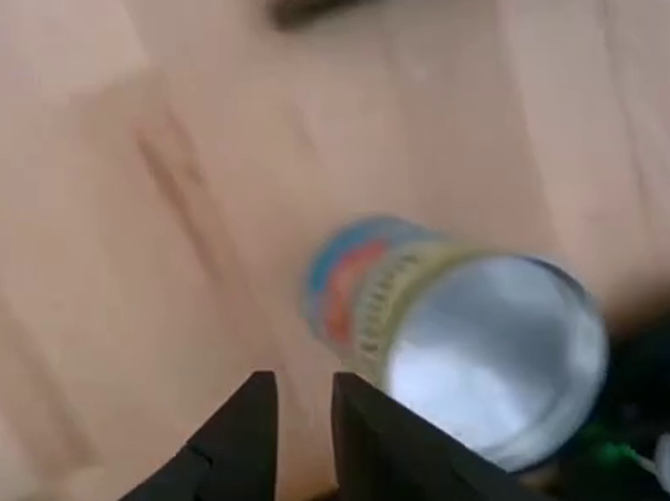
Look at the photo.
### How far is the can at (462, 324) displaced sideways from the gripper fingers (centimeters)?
right by 5

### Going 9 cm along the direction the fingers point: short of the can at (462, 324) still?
no

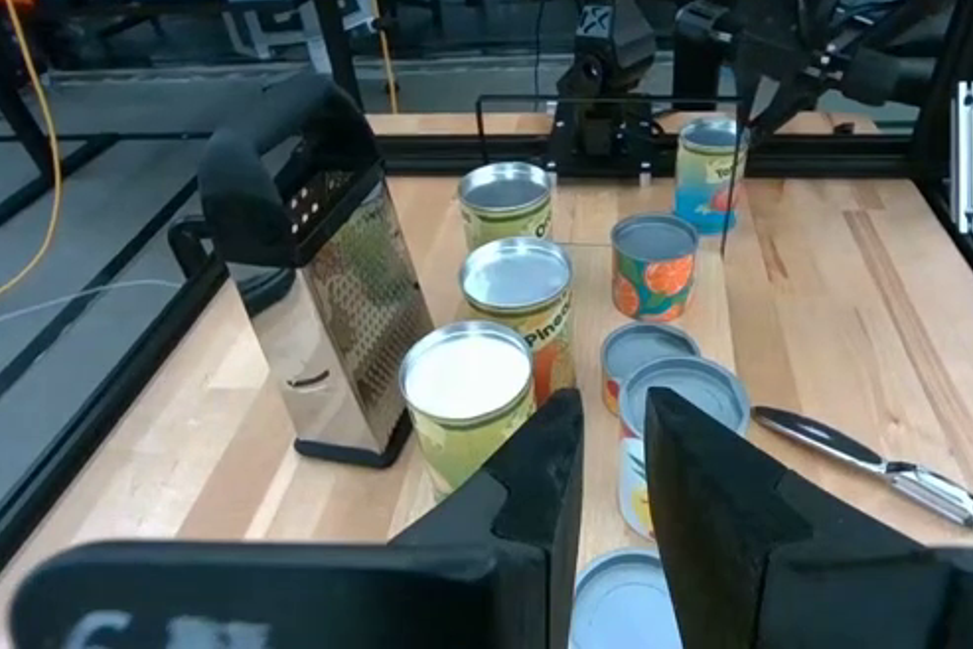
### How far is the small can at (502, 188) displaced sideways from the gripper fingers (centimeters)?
left by 5

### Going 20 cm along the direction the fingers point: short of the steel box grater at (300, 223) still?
yes

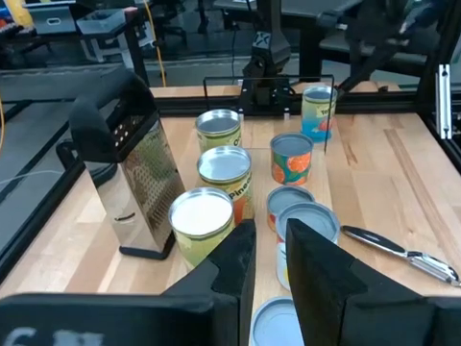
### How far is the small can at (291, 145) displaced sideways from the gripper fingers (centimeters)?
right by 7

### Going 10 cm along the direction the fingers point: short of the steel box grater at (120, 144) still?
yes

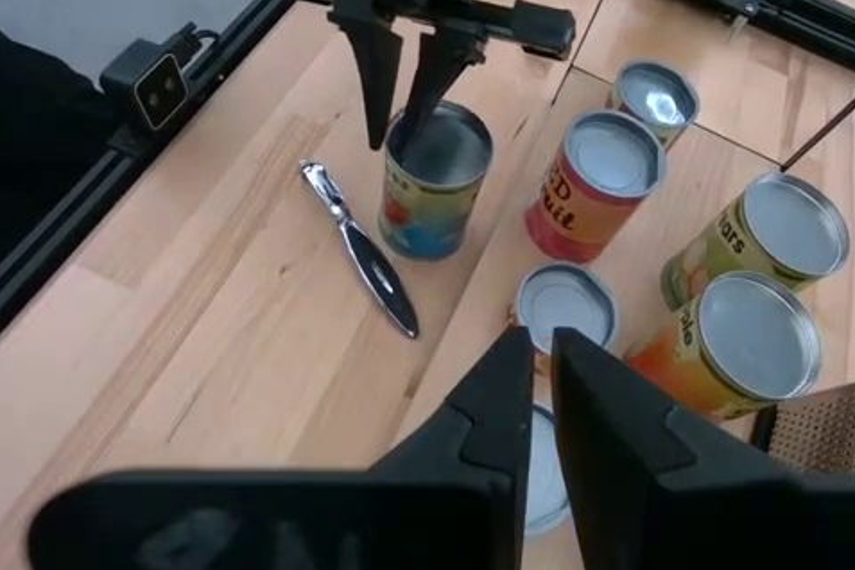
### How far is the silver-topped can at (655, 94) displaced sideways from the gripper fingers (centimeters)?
right by 11

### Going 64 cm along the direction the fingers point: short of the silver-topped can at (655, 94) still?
no

